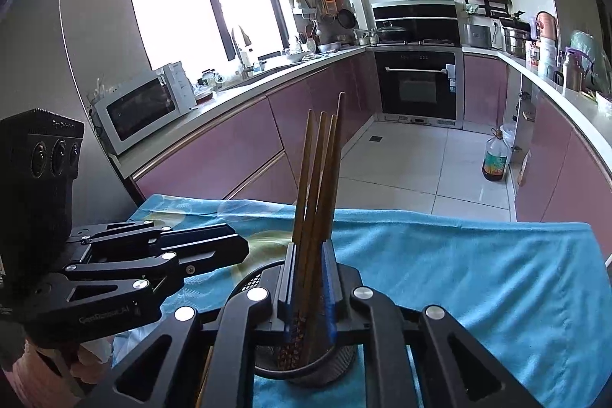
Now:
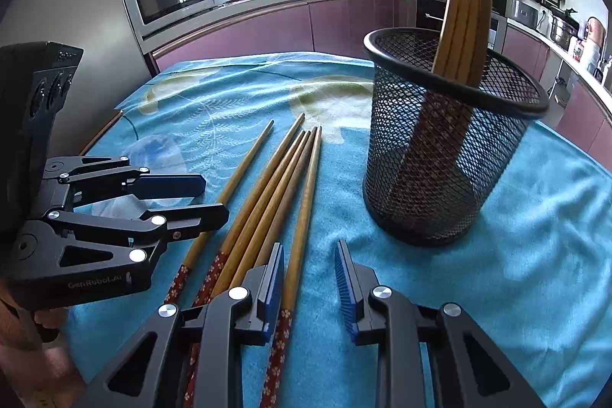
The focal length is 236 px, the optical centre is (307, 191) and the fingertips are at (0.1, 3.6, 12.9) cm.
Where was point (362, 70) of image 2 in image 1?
[286, 221]
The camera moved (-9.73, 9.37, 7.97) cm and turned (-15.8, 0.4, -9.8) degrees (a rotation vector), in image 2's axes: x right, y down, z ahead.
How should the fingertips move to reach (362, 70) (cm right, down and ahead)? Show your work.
In image 1: (286, 221)
Lens distortion: too large to triangulate
Estimated depth ~ 25.2 cm
Right of the camera ~ 6.7 cm
Down from the camera ~ -14.6 cm
From the fingertips = (right, down, depth) - fingertips = (6.7, -14.6, 25.2) - (0.1, 3.6, 12.9) = (6.6, -18.2, 12.3) cm
Is that point where the fingertips would close? no
